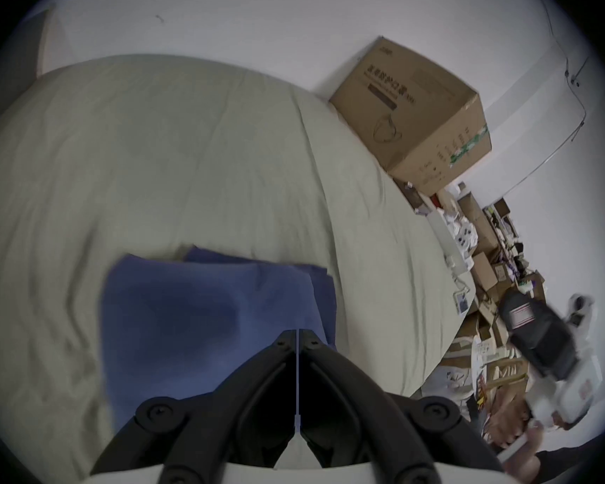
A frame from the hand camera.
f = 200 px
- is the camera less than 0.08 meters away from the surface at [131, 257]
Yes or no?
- No.
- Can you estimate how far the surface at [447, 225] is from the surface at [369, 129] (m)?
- 0.51 meters.
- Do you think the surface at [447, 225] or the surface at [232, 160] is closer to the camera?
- The surface at [232, 160].
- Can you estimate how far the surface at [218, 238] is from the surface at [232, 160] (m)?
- 0.15 meters.
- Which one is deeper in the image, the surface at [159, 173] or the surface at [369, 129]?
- The surface at [369, 129].
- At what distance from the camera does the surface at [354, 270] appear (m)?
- 0.31 meters.
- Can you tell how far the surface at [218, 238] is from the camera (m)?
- 0.21 meters.
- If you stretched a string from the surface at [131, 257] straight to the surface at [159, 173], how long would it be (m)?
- 0.13 meters.
